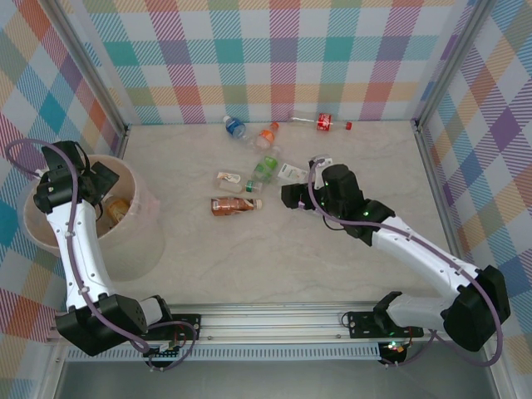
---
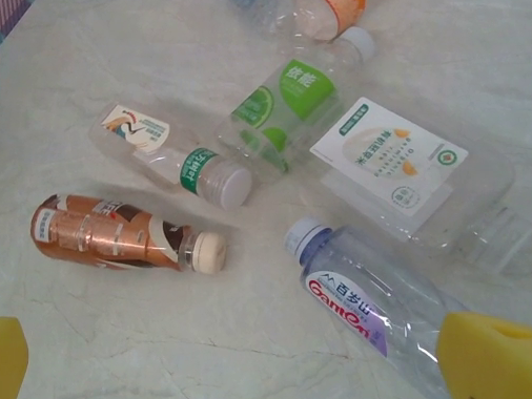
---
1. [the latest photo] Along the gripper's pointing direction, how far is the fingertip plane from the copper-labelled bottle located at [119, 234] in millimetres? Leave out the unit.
209
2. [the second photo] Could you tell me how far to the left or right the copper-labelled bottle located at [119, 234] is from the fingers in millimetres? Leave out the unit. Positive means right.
-85
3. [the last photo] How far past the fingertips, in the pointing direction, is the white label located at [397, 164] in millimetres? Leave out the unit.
189
